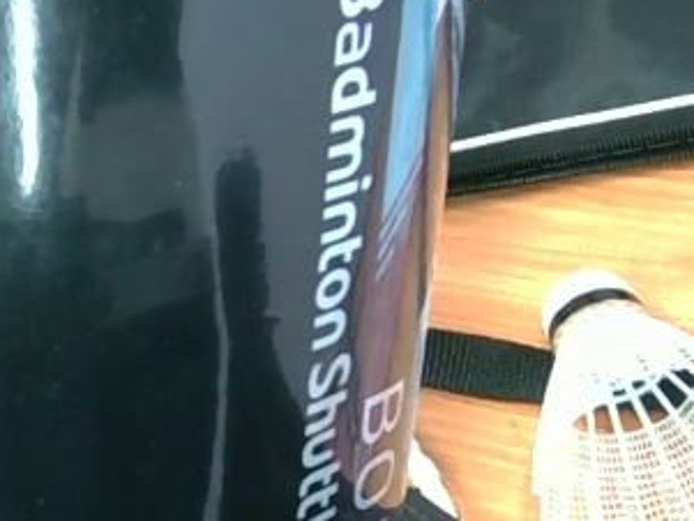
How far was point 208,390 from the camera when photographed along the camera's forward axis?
0.080 metres

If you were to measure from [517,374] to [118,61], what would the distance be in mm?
257

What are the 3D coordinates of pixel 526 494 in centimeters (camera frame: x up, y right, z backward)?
(-6.7, 5.0, -29.6)

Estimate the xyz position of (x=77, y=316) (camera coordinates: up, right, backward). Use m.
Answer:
(-0.004, -0.021, -0.075)

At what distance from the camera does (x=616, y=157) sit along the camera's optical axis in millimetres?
344

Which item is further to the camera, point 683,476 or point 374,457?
point 683,476

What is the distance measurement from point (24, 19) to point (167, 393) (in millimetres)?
31

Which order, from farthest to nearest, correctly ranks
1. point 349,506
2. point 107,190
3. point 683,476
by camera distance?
point 683,476
point 349,506
point 107,190

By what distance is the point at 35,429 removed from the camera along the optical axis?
0.077 metres

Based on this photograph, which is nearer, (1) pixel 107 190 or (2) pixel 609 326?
(1) pixel 107 190

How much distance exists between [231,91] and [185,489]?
0.033 metres

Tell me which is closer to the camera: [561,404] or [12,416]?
[12,416]

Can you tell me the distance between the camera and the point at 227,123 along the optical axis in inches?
2.96

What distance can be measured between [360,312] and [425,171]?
14 millimetres

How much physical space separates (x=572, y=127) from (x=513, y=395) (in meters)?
0.089

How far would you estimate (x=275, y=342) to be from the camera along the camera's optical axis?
8.2 centimetres

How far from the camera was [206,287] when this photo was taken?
78 mm

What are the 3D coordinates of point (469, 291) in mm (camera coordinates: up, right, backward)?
(-11, 37, -336)

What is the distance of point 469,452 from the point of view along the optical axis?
30.7 centimetres

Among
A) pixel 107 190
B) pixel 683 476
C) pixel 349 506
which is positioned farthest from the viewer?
pixel 683 476

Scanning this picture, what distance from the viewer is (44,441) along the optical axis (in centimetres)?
7.7

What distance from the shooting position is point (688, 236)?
0.331m
